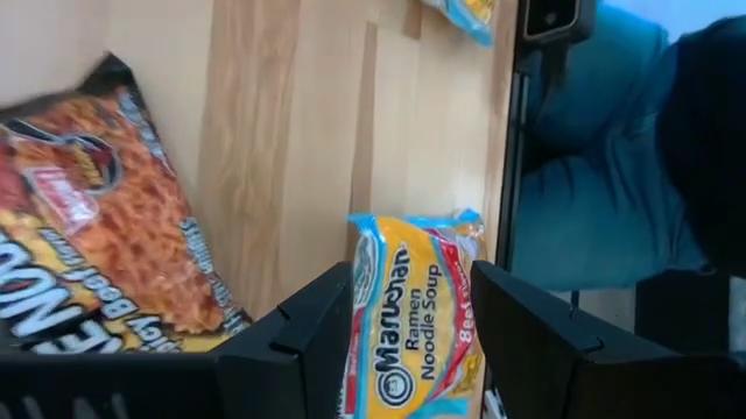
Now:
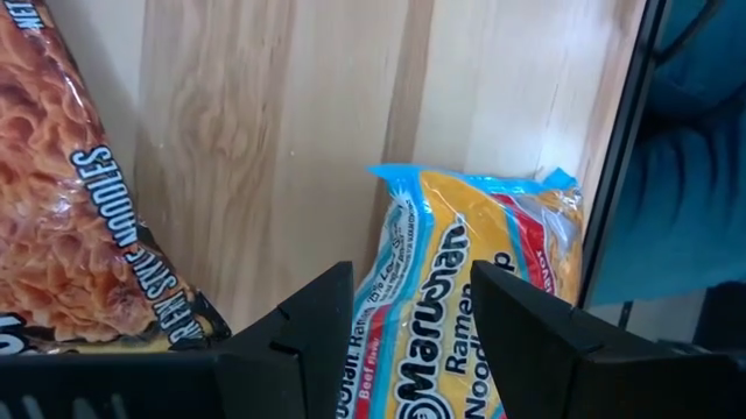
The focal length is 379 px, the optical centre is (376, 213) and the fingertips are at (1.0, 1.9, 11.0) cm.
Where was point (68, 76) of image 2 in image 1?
[175, 179]
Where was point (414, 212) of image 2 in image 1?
[375, 242]
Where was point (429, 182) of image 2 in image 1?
[382, 223]
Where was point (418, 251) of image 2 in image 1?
[380, 267]
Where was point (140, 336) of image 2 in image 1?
[216, 331]
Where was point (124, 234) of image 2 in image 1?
[206, 267]
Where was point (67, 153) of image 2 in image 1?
[177, 222]
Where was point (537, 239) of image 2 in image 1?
[454, 254]
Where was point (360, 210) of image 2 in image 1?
[337, 245]
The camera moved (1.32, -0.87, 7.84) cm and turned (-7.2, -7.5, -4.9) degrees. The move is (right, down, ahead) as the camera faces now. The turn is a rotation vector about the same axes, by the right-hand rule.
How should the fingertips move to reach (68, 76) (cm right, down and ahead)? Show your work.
Same point in image 1: (175, 179)
Lens distortion: small
Without the rotation = (175, 179) rotated by (7.2, 7.5, 4.9) degrees = (237, 119)
Disparity in x = 237 - 68 = 169 px
Pixels from centre = 237 - 376 = -139 px
Depth = (focal length * move right - pixels from centre * move ahead) / disparity = (379 * 1.32 - (-139) * 7.84) / 169 = (500.28 - (-1089.76)) / 169 = 1590.04 / 169 = 9.4 cm
Right of the camera: about -7.8 cm
Down from the camera: about -3.5 cm
Offset = (right, down, depth) - fingertips = (-7.8, -3.5, 9.4) - (1.0, 1.9, 11.0) = (-8.8, -5.4, -1.6) cm
Would closing now pinch that exact spot? no
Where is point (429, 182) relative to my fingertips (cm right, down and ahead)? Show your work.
Same point in image 1: (382, 223)
Lens distortion: small
Without the rotation = (382, 223) rotated by (7.2, 7.5, 4.9) degrees = (433, 178)
Disparity in x = 433 - 429 = 4 px, too small to triangulate
Depth by eye: about 14.5 cm
Right of the camera = (x - centre x) * depth / focal length = (429 - 376) * 14.5 / 379 = 2.0 cm
Down from the camera = (y - centre y) * depth / focal length = (182 - 213) * 14.5 / 379 = -1.2 cm
Offset = (right, down, depth) - fingertips = (2.0, -1.2, 14.5) - (1.0, 1.9, 11.0) = (1.0, -3.1, 3.5) cm
Would closing now pinch that exact spot? no
